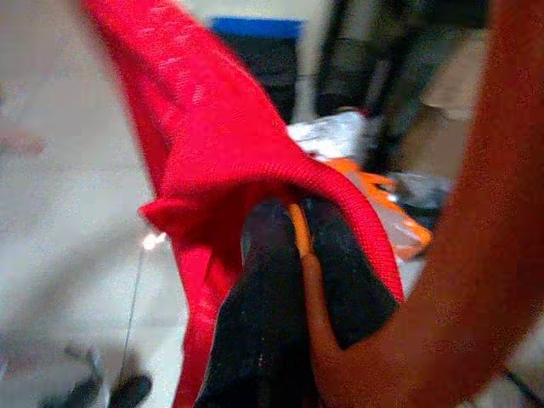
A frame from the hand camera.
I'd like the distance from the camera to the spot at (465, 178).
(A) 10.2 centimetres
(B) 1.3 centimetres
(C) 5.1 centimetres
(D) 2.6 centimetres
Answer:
C
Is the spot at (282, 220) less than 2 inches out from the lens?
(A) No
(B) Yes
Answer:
A
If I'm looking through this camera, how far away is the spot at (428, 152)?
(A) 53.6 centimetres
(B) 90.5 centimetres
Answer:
B
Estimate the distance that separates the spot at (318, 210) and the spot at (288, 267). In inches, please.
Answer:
0.7 inches.
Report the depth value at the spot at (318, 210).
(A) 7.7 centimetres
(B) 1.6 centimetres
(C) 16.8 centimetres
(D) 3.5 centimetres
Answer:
A
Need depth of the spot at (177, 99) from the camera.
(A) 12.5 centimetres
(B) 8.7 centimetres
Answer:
A
